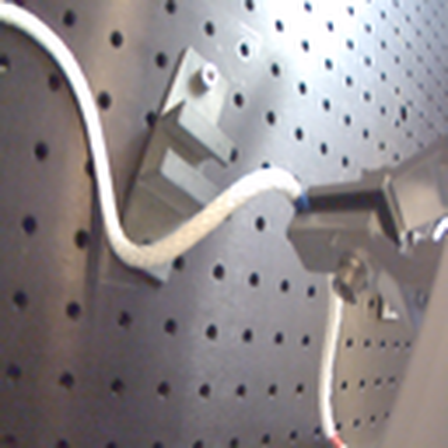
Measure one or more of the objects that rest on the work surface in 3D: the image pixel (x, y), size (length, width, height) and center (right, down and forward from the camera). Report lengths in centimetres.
- gray metal bracket: [169, 187], [7.6, 2.8, 2.8], [-1.7, -2.7, 16.4] cm

